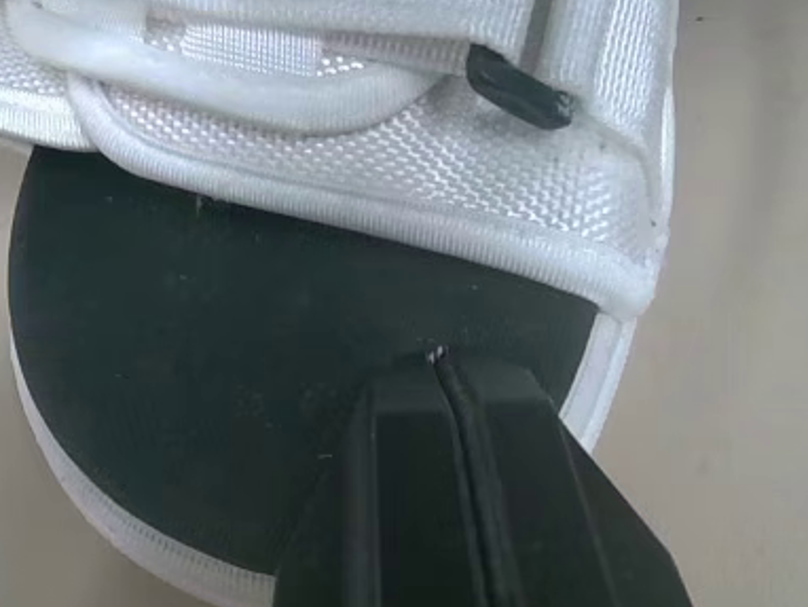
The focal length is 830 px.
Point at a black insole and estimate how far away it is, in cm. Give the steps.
Pixel: (199, 337)
Edges: (220, 558), (316, 225)
Size in the image = √((316 - 220)² + (558 - 225)²) = 347 px
Actual size ≈ 4.1 cm
Distance from the camera = focal length × actual size / size in the image = 830 × 4.1 / 347 = 9.8 cm
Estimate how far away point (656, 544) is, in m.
0.064
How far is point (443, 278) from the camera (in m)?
0.098
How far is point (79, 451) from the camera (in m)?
0.099
